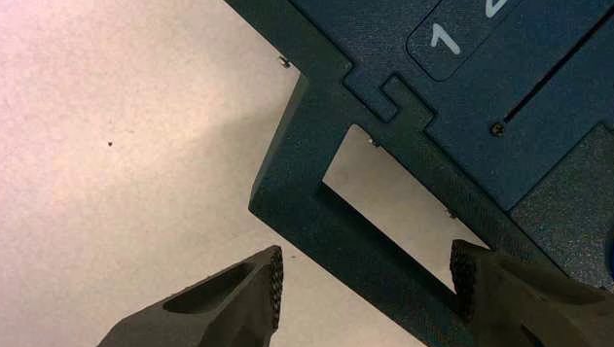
So how far away from us is the dark handle bar at (357, 245) in this picture? Give it in centimetres. -> approx. 11.9cm
From the camera, how far is the surface at (91, 56)? Give it in centimetres. -> approx. 17.5cm
Estimate, in the real 3D scene, the distance from the dark handle bar at (357, 245) to the surface at (91, 56). Give it in centimetres. -> approx. 13.2cm
From this vantage point, how far off is the surface at (80, 107)? Give it in centimetres. -> approx. 18.0cm
Which one is more in the foreground, the surface at (240, 4) or the surface at (77, 52)? -> the surface at (240, 4)
For this image, is the camera closer to the surface at (117, 202) or not, when compared with the surface at (519, 120)? -> no
